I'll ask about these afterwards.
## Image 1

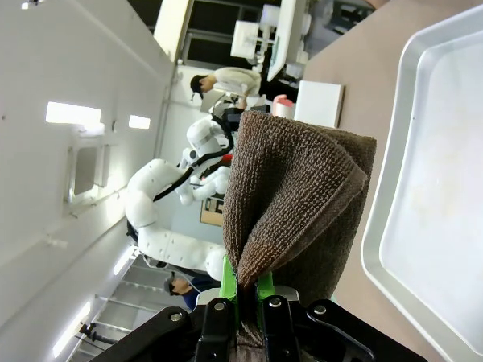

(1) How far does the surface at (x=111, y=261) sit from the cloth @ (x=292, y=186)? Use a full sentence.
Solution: As the crow flies, the cloth @ (x=292, y=186) to the surface at (x=111, y=261) is 4.60m.
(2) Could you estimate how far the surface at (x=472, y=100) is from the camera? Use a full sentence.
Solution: The surface at (x=472, y=100) sits 0.25m from the camera.
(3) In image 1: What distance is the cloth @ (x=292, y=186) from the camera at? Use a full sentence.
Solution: Measured from the camera, the cloth @ (x=292, y=186) is 0.11m away.
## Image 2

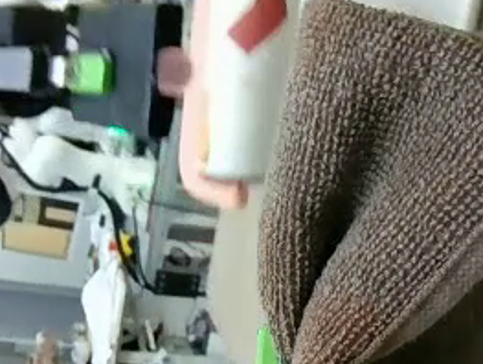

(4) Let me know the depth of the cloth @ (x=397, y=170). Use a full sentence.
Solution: The cloth @ (x=397, y=170) sits 0.12m from the camera.
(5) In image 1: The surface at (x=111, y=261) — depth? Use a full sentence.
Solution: The surface at (x=111, y=261) appears at a camera distance of 4.07m.
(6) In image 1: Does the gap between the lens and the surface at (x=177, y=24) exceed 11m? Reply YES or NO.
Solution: NO
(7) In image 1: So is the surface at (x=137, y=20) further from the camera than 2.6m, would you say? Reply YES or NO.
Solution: YES
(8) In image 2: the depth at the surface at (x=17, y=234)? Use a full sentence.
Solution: The surface at (x=17, y=234) is at a depth of 2.97m.
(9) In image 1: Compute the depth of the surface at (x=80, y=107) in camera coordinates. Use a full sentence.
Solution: The camera is separated from the surface at (x=80, y=107) by 2.57m.
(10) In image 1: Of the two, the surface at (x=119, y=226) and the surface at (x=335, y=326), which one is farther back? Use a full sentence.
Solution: Of the pair the surface at (x=119, y=226) and the surface at (x=335, y=326), the one farther out is the surface at (x=119, y=226).
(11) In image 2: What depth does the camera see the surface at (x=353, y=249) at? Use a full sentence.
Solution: In camera coordinates, the surface at (x=353, y=249) has a depth of 0.12m.
